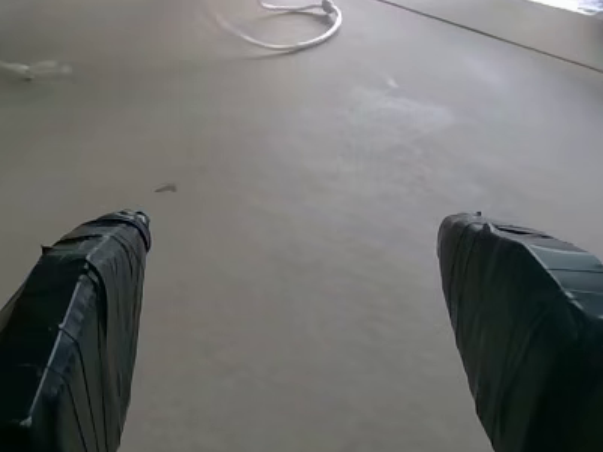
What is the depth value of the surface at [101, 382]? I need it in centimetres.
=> Approx. 7.1 cm
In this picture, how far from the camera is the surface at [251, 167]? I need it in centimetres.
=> Approx. 25.5 cm
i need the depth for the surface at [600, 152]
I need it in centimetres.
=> Approx. 26.5 cm
